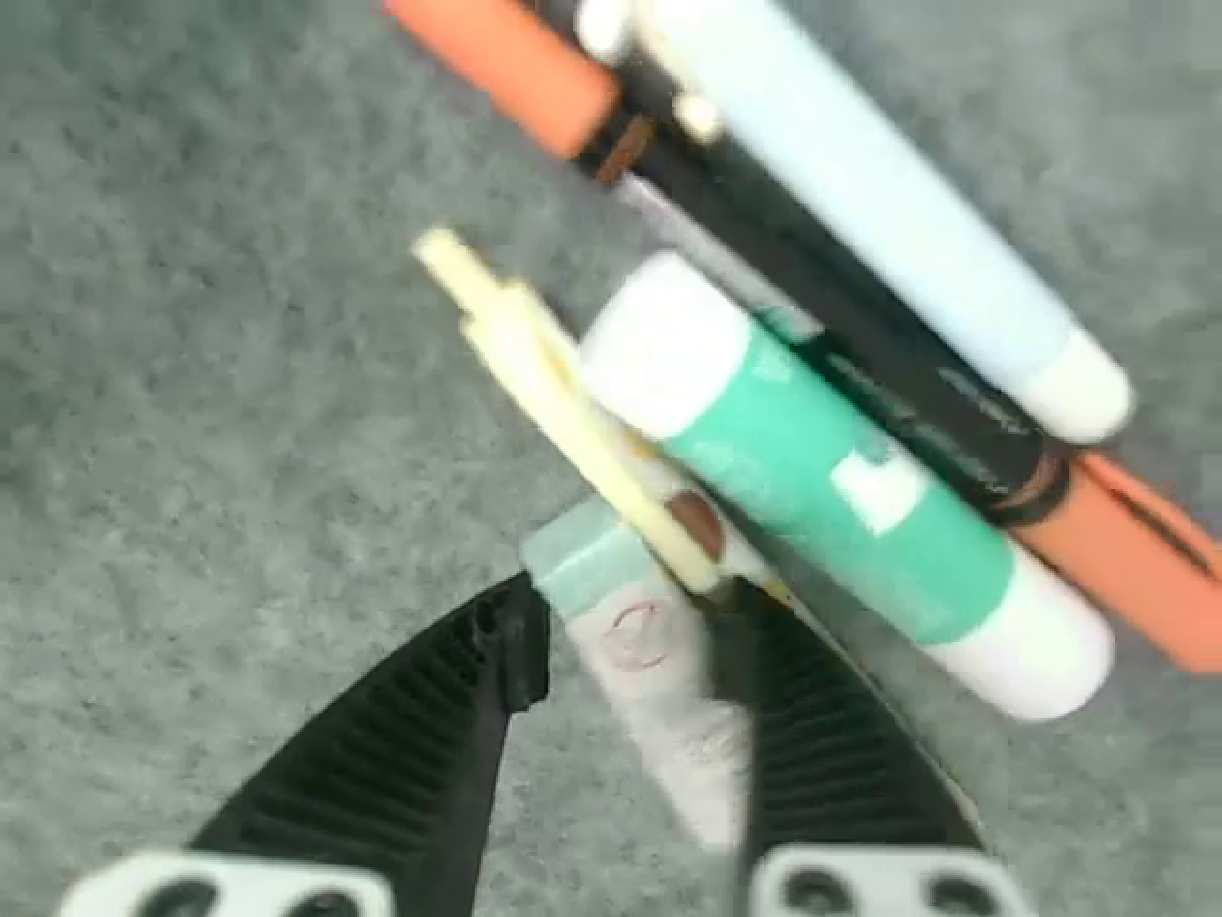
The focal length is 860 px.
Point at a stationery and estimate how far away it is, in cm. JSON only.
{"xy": [821, 469], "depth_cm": 9.6}
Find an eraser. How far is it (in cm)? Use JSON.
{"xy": [648, 673], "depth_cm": 11.8}
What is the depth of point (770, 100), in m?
0.087
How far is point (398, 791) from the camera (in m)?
0.088
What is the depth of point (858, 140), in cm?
8.9
